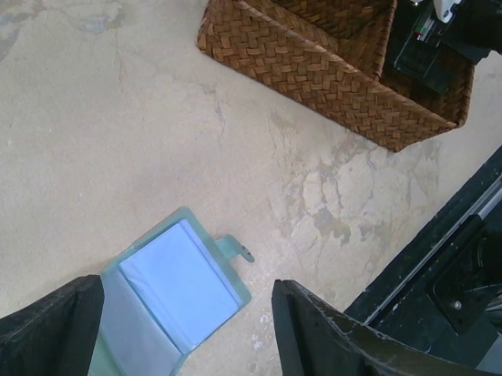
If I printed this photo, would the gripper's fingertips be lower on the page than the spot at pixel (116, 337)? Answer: no
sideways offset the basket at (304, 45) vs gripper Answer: 3.4 in right
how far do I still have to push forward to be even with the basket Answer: 9.4 in
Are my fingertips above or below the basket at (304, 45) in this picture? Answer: below
